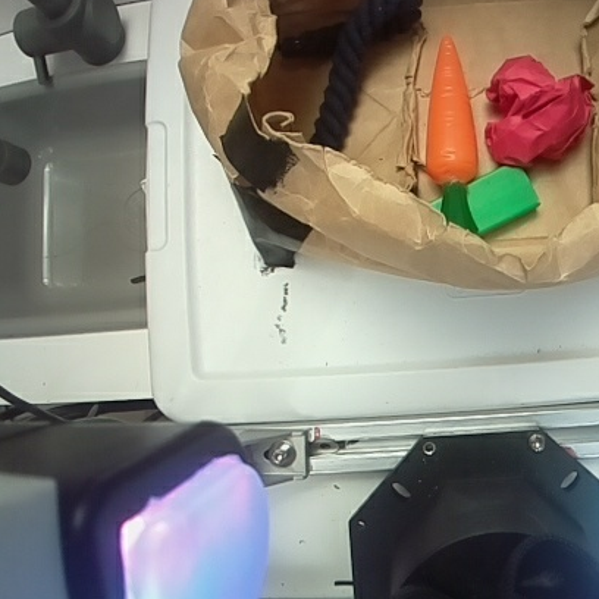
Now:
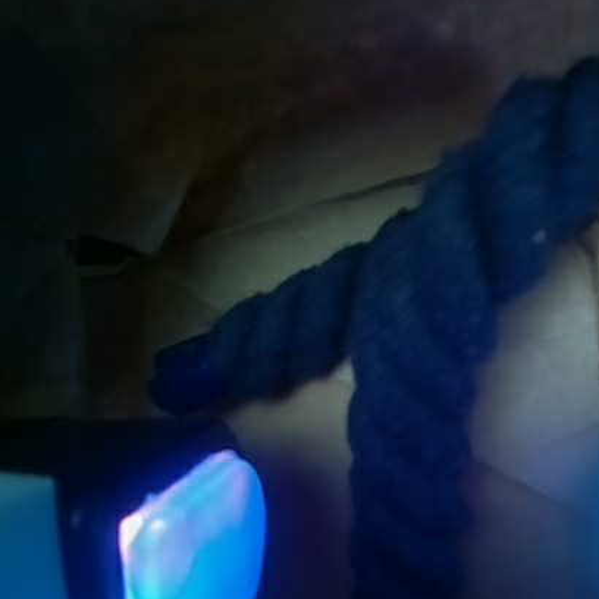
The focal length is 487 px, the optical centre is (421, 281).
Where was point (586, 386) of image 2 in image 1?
[395, 83]
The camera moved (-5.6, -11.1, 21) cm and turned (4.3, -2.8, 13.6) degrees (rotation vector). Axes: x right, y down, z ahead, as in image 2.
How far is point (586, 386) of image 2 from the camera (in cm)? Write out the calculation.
In image 1: (395, 83)
Lens distortion: small
Corrected for the turn = (395, 83) rotated by (-4.3, 2.8, -13.6) degrees = (379, 133)
Disparity in y = 133 - 386 = -253 px
Pixels from centre = 133 - 281 = -148 px
Depth = (focal length * move down - pixels from centre * move ahead) / disparity = (487 * (-11.1) - (-148) * 21) / (-253) = (-5405.7 - (-3108)) / (-253) = -2297.7 / (-253) = 9.1 cm
